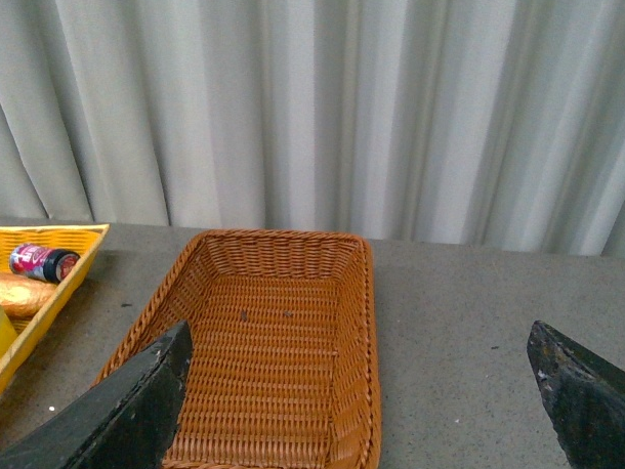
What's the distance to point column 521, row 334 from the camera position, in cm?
49.4
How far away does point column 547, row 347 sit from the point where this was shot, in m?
0.091
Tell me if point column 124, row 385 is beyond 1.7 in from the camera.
yes
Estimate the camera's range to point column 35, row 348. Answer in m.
0.475
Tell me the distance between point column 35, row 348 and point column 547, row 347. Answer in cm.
54.9
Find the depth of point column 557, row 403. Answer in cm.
8.7
